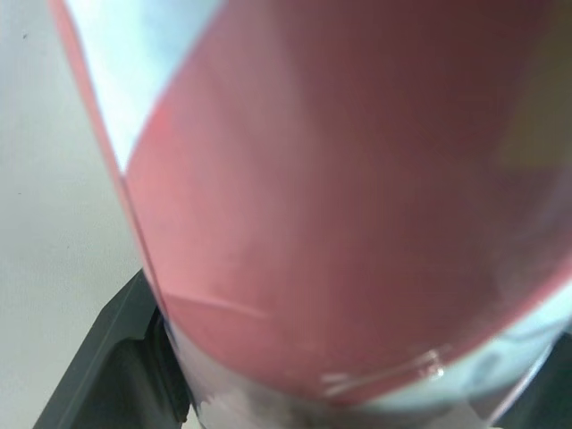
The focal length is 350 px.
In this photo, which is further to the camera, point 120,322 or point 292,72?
point 292,72

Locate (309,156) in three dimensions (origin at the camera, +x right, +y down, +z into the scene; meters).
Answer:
(0.007, -0.018, 0.108)

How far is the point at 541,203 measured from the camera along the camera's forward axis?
12.7cm

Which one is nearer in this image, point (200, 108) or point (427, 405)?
point (427, 405)

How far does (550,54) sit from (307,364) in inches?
5.10

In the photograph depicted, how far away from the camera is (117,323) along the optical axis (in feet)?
0.207

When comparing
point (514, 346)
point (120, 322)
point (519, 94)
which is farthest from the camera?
point (519, 94)

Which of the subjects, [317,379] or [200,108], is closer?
[317,379]

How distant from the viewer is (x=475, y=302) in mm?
106

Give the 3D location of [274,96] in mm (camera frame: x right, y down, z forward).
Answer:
(-4, -34, 103)

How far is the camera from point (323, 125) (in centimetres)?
10.6

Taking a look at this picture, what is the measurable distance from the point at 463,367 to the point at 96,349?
0.080 metres

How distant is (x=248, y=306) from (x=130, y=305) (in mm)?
29

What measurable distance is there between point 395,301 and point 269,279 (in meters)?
0.032

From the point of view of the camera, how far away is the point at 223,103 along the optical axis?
0.107m

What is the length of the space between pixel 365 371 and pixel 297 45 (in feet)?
0.282

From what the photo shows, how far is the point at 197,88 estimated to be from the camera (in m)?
0.109

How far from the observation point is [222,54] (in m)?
0.102

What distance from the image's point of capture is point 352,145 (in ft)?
0.355

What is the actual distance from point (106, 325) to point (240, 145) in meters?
0.065

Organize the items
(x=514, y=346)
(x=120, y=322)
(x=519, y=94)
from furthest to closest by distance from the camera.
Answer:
(x=519, y=94), (x=514, y=346), (x=120, y=322)

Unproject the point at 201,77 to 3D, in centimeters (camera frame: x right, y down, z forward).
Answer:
(-2.6, -4.2, 10.7)

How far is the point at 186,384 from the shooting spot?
0.079 metres
